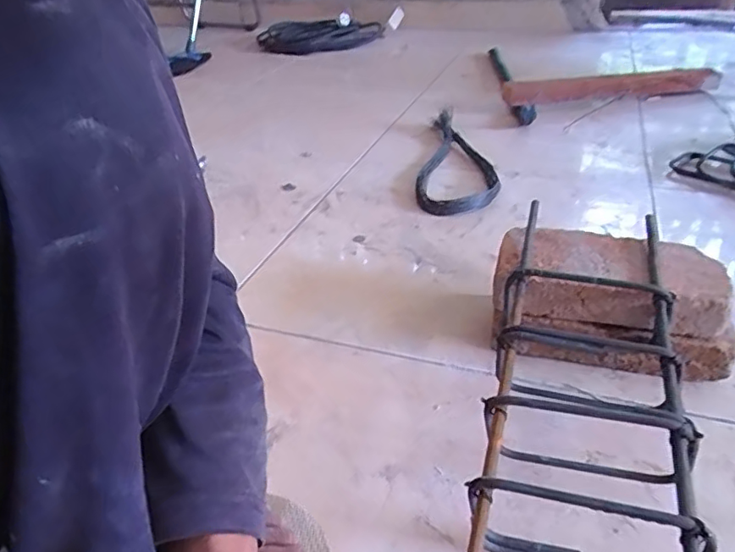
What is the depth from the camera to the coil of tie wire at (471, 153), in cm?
100.7
